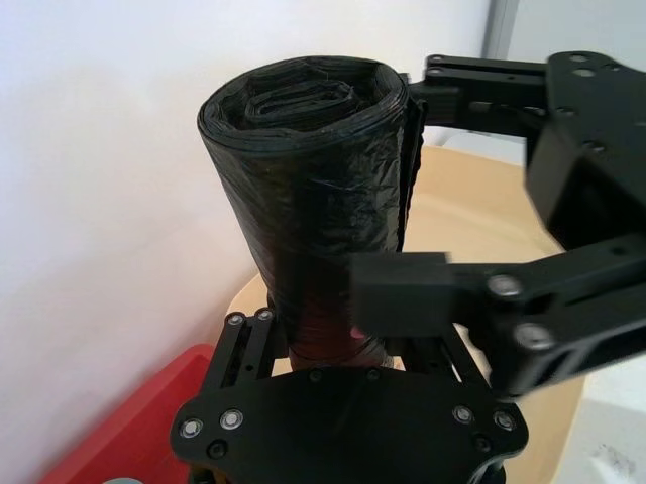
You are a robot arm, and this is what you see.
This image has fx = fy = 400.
Need the closer of the garbage bag at pixel <313, 202> and the spot at <80, 40> to the camera.
Answer: the garbage bag at pixel <313, 202>
Has the spot at <247, 178> got more than 0.17 metres of space between it and the camera?
Answer: no
So how far away from us is the spot at <77, 432> in this picture? (in m) No need to be exact.
Answer: around 0.26 metres
So how far away from us is the spot at <608, 94> in this picture? (in m) No need to be exact.
Answer: around 0.09 metres
Is it the spot at <261, 357> or the spot at <634, 263> that's farther from the camera?
Answer: the spot at <261, 357>
how far away is the spot at <510, 298> from the camera in this shot
(in m) No need to be exact.
Answer: around 0.07 metres
What is the direct line distance between the garbage bag at pixel <313, 202> and the spot at <608, 94>? (in m) No need to be exact.
Answer: around 0.07 metres
